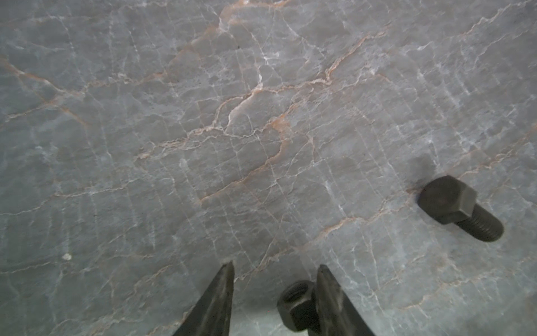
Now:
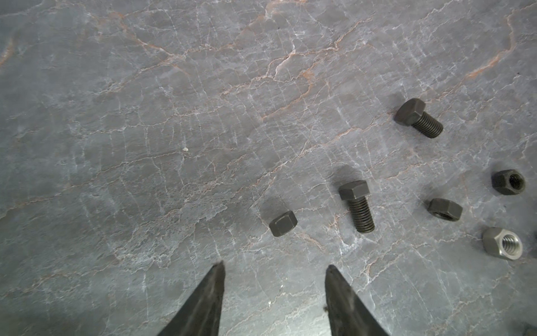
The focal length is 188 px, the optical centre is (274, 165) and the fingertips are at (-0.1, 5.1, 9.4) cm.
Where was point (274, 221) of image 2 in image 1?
out of view
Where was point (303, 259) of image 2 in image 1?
out of view
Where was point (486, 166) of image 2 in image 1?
out of view
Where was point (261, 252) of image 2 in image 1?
out of view
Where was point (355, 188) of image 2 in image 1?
out of view
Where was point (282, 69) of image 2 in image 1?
[240, 116]
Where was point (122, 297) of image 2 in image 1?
out of view
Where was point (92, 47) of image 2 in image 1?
out of view
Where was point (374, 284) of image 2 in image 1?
out of view
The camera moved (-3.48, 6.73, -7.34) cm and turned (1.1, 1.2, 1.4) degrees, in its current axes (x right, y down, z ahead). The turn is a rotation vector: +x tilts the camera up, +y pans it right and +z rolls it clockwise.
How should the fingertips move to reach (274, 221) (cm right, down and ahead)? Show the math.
In image 1: out of view, so can't triangulate
Estimated depth ≈ 16.5 cm
Right of the camera ≈ 0.0 cm
Down from the camera ≈ 4.6 cm
Offset = (right, down, depth) - fingertips = (0.0, 4.6, 16.5) - (-0.1, 5.1, 9.4) = (0.1, -0.5, 7.1) cm
Would the fingertips close on that exact spot? no
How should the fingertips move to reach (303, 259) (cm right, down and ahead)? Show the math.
In image 1: out of view, so can't triangulate
Estimated depth ≈ 16.5 cm
Right of the camera ≈ 2.5 cm
Down from the camera ≈ 7.7 cm
Offset = (right, down, depth) - fingertips = (2.5, 7.7, 16.5) - (-0.1, 5.1, 9.4) = (2.6, 2.6, 7.1) cm
Would the fingertips close on that exact spot? no
